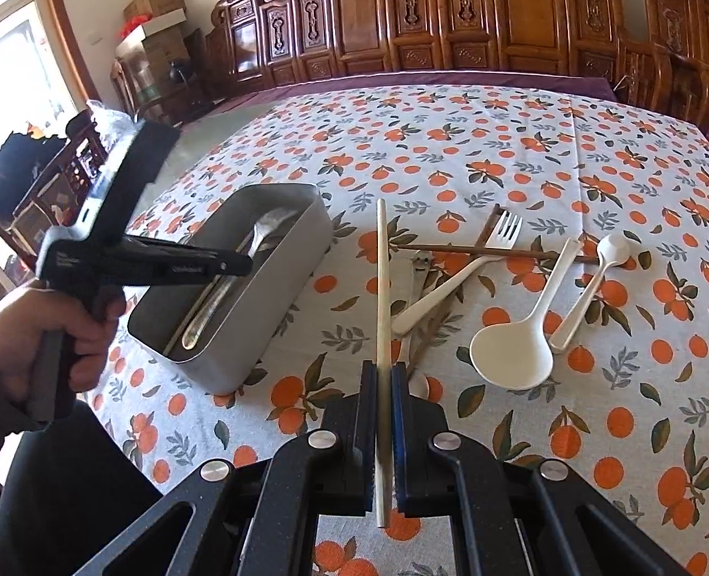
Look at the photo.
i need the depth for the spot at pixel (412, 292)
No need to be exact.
~0.27 m.
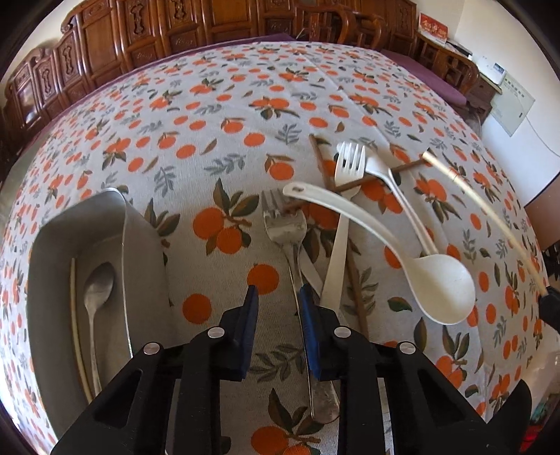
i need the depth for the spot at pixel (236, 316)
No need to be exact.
~0.09 m.
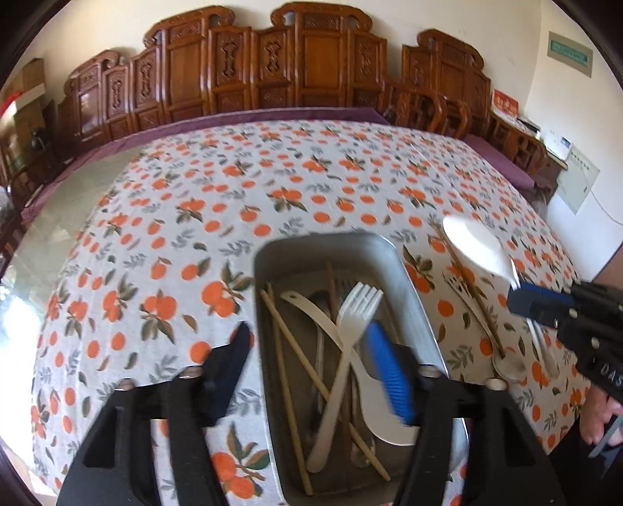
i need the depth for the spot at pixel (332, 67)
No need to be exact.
~0.90 m.
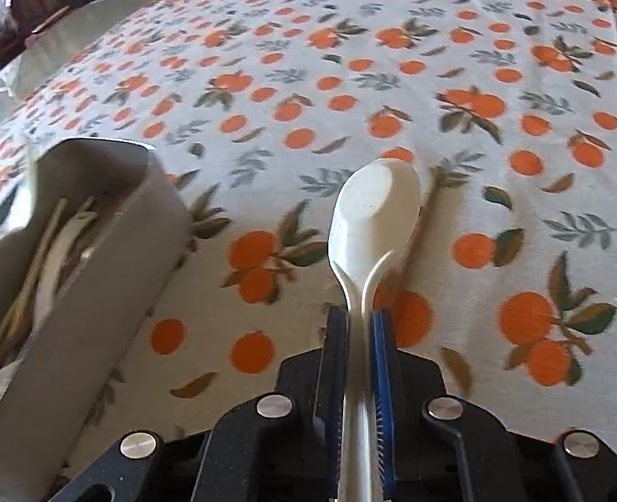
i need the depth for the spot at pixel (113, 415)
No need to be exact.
~0.19 m.
